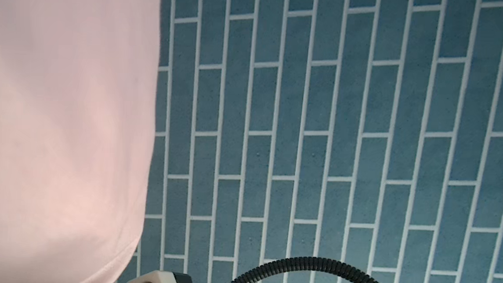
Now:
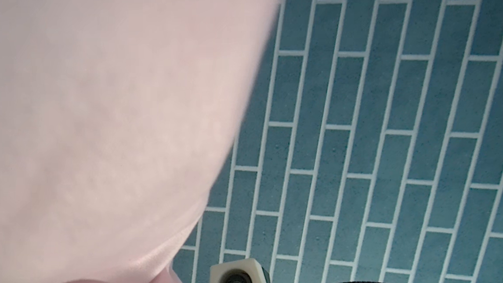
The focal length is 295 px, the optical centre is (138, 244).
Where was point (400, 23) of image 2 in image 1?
[369, 31]
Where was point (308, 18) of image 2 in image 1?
[280, 31]
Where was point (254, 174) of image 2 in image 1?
[237, 182]
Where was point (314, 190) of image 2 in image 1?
[297, 195]
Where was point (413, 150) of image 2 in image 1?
[390, 152]
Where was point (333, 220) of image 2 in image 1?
[317, 223]
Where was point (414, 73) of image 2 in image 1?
[385, 78]
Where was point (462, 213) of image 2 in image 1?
[442, 210]
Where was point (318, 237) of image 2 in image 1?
[304, 240]
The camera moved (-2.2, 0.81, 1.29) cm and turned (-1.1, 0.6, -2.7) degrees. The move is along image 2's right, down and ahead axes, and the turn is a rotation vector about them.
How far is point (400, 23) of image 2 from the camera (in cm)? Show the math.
Same point in image 1: (369, 31)
Lens distortion: small, but non-square pixels can throw off triangulation
Estimated depth: about 39.9 cm
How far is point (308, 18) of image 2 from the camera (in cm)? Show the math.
Same point in image 1: (280, 31)
Lens distortion: small, but non-square pixels can throw off triangulation
Estimated depth: about 41.2 cm
